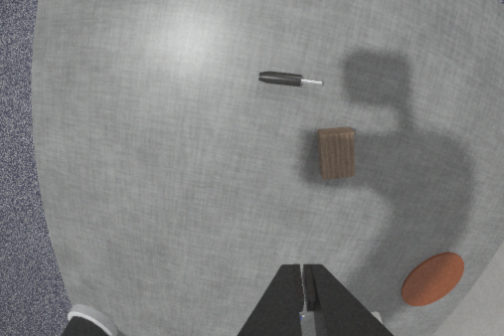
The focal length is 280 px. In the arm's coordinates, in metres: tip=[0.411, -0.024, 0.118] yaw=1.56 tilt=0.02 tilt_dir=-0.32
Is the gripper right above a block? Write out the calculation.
Block: at (336, 152)
Going straight down, the gripper lands at: (280, 123)
Gap right in the picture ~ 0.045 m
Gap up in the picture ~ -0.019 m
Picture right, in the arm's axes = (cos(yaw), sin(yaw)) = (cos(1.56), sin(1.56)) = (0.011, 1.000)
Picture up, in the arm's axes = (-sin(yaw), cos(yaw)) = (-1.000, 0.011)
Move = gap right * picture right + gap up * picture up = 0.045 * (0.011, 1.000) + (-0.019) * (-1.000, 0.011) = (0.019, 0.045) m
Goal = tip + move = (0.411, -0.024) + (0.019, 0.045) = (0.430, 0.021) m
Distance to move = sqrt(0.019**2 + 0.045**2) = 0.049 m
Lined up (within 0.02 m)? 0.049 >= 0.02, so no
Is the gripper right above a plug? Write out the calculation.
Plug: at (285, 79)
Going straight down, the gripper lands at: (280, 123)
Gap right in the picture ~ 0.003 m
Gap up in the picture ~ 0.039 m
Picture right, in the arm's axes = (cos(yaw), sin(yaw)) = (cos(1.56), sin(1.56)) = (0.011, 1.000)
Picture up, in the arm's axes = (-sin(yaw), cos(yaw)) = (-1.000, 0.011)
Move = gap right * picture right + gap up * picture up = 0.003 * (0.011, 1.000) + 0.039 * (-1.000, 0.011) = (-0.039, 0.003) m
Goal = tip + move = (0.411, -0.024) + (-0.039, 0.003) = (0.372, -0.021) m
Distance to move = sqrt((-0.039)**2 + 0.003**2) = 0.039 m
Lined up (within 0.02 m)? 0.039 >= 0.02, so no
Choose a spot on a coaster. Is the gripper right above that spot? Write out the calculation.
Coaster: at (432, 279)
Going straight down, the gripper lands at: (280, 123)
Gap right in the picture ~ 0.207 m
Gap up in the picture ~ -0.192 m
Picture right, in the arm's axes = (cos(yaw), sin(yaw)) = (cos(1.56), sin(1.56)) = (0.011, 1.000)
Picture up, in the arm's axes = (-sin(yaw), cos(yaw)) = (-1.000, 0.011)
Move = gap right * picture right + gap up * picture up = 0.207 * (0.011, 1.000) + (-0.192) * (-1.000, 0.011) = (0.194, 0.205) m
Goal = tip + move = (0.411, -0.024) + (0.194, 0.205) = (0.605, 0.181) m
Distance to move = sqrt(0.194**2 + 0.205**2) = 0.282 m
Lined up (within 0.02 m)? 0.282 >= 0.02, so no
